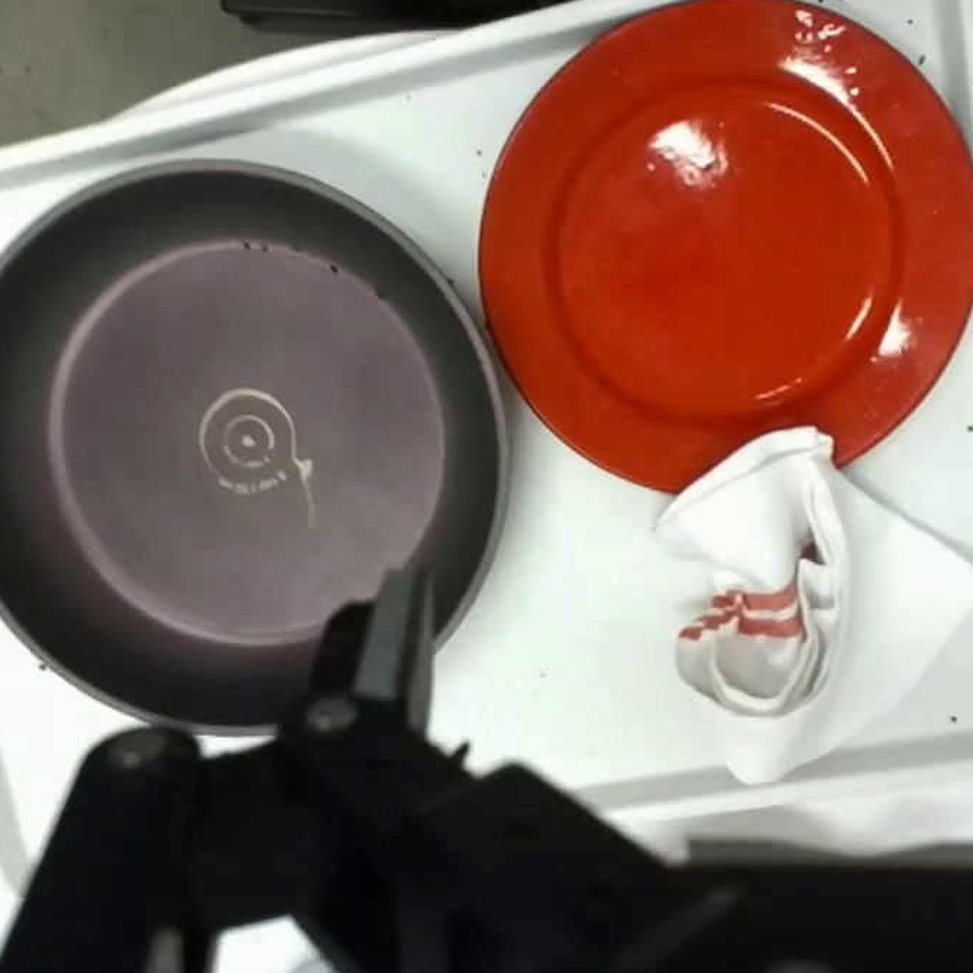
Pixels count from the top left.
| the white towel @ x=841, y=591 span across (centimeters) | 17.1 |
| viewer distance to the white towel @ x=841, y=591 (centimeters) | 52.2 |
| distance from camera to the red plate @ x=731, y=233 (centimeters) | 55.5 |
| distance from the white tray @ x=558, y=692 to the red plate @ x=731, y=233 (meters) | 0.278 |
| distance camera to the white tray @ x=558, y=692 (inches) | 24.7 |
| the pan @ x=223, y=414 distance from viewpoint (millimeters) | 607 |
